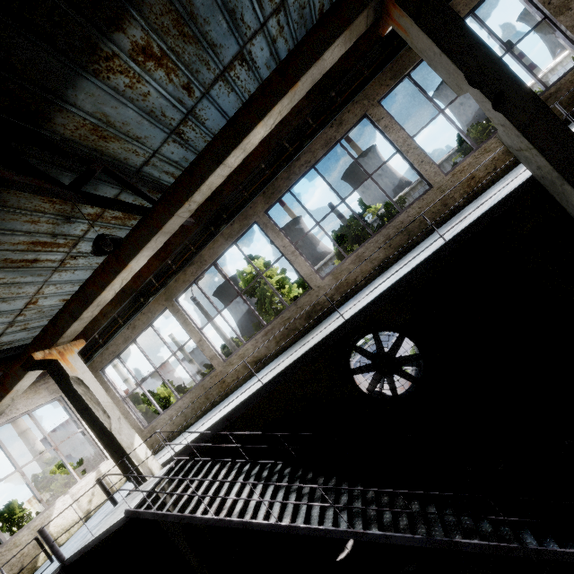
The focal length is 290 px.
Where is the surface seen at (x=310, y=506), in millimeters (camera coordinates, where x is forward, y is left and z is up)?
(8656, -717, -6614)

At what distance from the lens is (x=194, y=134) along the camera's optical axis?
6.80m

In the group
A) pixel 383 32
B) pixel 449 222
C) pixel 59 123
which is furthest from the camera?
pixel 449 222

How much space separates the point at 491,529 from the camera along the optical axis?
3758mm

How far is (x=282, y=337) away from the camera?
8.62 metres

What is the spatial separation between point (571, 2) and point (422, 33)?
17.1 ft

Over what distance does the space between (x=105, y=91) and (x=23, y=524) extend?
134 ft

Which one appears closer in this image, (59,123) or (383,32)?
(59,123)

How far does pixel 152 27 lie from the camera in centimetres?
442

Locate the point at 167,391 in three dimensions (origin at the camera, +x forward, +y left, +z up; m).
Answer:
(44.84, 18.71, -16.33)

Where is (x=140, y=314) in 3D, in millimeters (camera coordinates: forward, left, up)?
(9648, 4930, -920)

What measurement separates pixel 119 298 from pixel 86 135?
599 centimetres

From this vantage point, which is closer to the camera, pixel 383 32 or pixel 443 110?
pixel 383 32

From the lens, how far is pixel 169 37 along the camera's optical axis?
4.70m

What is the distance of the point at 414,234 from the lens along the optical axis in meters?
7.54

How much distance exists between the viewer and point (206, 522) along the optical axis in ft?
14.6

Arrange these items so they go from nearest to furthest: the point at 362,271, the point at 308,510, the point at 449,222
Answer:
1. the point at 449,222
2. the point at 362,271
3. the point at 308,510

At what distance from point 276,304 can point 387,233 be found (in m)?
19.1

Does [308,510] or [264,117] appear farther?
[308,510]

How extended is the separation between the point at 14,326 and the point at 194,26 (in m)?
8.85

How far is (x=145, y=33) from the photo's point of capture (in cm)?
443

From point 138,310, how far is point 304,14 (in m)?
9.14

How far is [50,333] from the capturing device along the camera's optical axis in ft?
21.7
